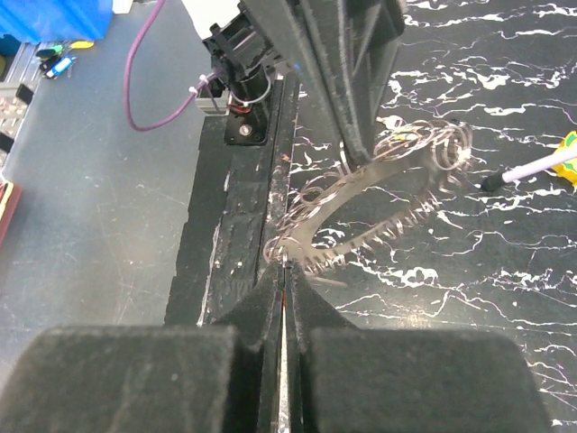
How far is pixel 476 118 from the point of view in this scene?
1.651 feet

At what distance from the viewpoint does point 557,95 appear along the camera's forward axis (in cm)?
49.4

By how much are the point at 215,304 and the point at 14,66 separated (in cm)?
69.1

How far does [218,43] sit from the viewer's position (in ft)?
1.458

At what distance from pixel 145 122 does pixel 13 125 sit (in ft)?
0.927

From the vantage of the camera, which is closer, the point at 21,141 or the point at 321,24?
the point at 321,24

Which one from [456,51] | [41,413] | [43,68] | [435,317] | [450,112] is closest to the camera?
[41,413]

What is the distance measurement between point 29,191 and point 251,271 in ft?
1.424

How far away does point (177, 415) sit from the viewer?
29 mm

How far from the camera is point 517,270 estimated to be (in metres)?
0.426

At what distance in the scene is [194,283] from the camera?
49.3cm

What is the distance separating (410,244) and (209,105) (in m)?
0.389

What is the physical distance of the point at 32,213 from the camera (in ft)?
1.935

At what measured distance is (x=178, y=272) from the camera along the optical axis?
503 millimetres

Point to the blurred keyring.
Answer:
[388,185]

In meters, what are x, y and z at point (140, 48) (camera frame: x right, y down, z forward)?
(-0.290, -0.334, 0.682)

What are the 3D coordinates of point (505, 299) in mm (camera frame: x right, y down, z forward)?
(258, 94, 417)

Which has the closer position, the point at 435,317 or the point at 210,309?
the point at 435,317
